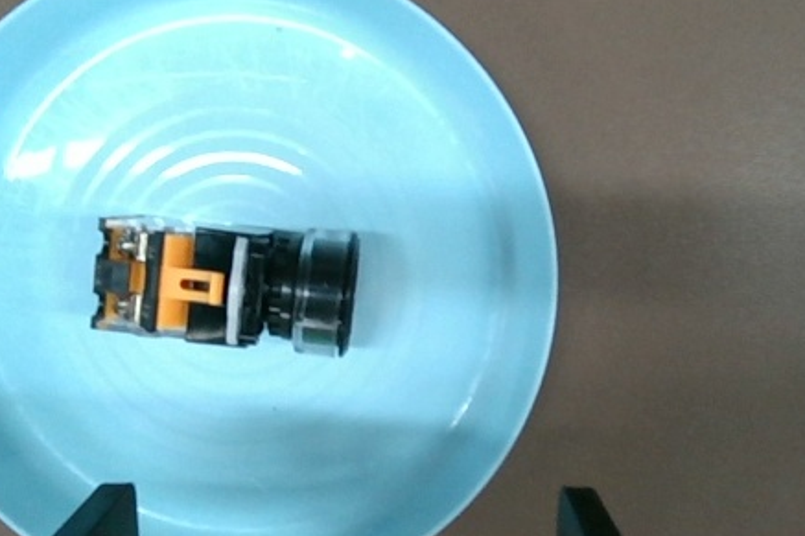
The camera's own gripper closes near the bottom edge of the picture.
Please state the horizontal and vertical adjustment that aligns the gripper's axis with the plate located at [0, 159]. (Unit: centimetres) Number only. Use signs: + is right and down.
[-10.2, -8.6]
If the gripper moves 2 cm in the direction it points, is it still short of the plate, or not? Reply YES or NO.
YES.
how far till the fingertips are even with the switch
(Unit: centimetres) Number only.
2.1
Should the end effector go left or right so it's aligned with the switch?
left
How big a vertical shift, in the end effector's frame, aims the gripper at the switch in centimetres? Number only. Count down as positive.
-5.3
